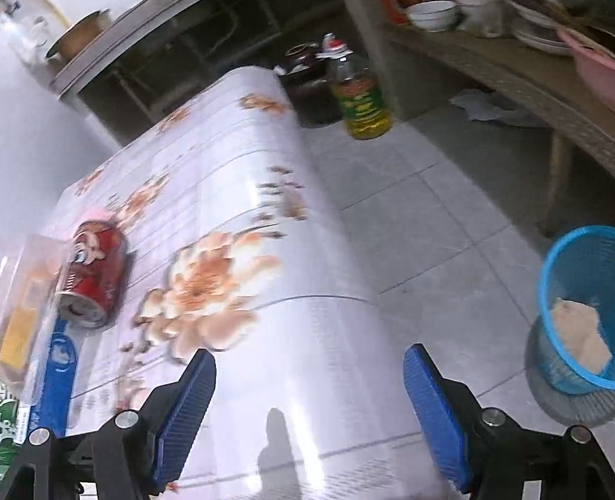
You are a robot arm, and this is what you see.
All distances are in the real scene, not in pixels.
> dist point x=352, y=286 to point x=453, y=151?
33.2 inches
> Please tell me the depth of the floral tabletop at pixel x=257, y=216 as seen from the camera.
10.3 inches
